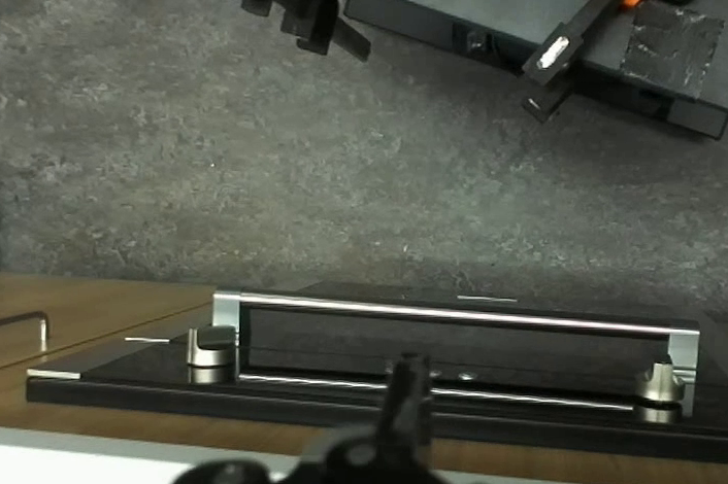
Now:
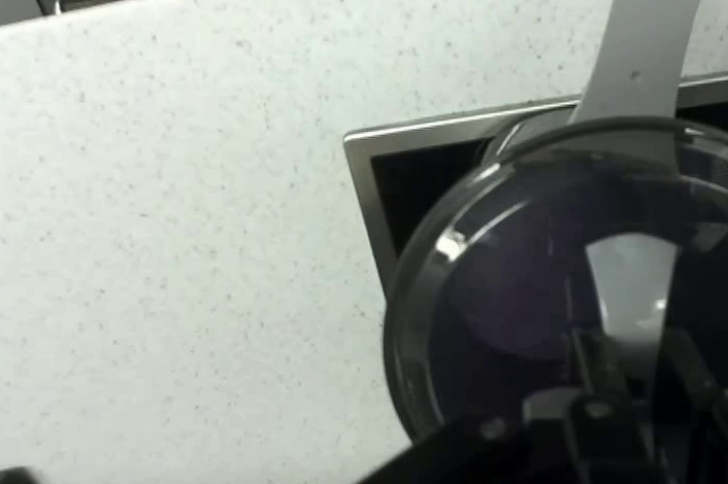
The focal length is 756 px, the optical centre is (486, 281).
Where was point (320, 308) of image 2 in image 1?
out of view
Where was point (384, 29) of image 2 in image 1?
out of view
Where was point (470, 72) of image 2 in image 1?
out of view
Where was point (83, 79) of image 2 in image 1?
out of view
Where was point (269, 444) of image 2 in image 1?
out of view
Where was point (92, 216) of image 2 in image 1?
out of view
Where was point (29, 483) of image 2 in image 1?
out of view
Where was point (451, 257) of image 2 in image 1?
out of view
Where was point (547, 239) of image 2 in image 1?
out of view
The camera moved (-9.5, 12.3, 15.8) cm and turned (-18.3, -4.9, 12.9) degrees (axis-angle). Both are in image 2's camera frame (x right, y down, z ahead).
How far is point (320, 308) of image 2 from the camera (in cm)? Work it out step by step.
Match in image 1: out of view, so can't triangulate
Depth ≈ 36.0 cm
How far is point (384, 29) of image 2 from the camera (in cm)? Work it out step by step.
Match in image 1: out of view, so can't triangulate
Depth ≈ 29.7 cm
